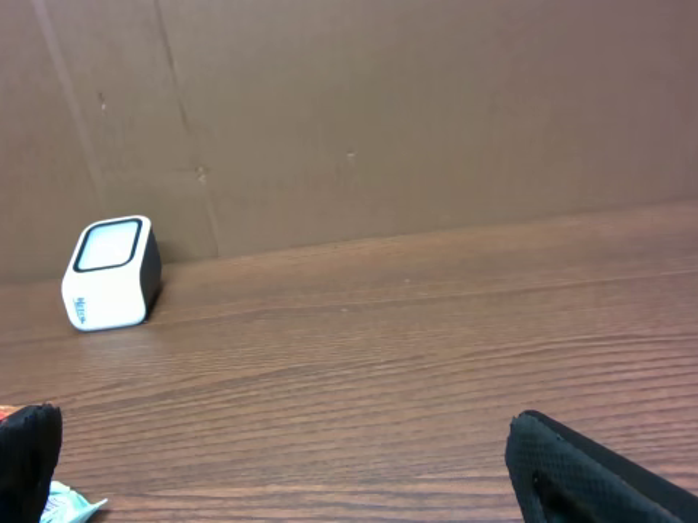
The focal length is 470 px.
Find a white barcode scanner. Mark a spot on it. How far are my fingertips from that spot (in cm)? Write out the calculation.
Where the fingertips would meet: pixel (282, 432), depth ≈ 9.5 cm
White barcode scanner: pixel (111, 281), depth ≈ 50.5 cm
Ahead = object depth − fingertip depth = 50.5 − 9.5 = 41.0 cm
Right of the fingertips ≈ -18.4 cm
Down from the fingertips ≈ -1.2 cm
Total distance = √(ahead² + right² + down²) = √(41.0² + (-18.4)² + (-1.2)²) = 45.0 cm
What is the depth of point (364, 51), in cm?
53.9
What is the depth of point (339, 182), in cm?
60.7
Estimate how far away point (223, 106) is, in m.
0.577
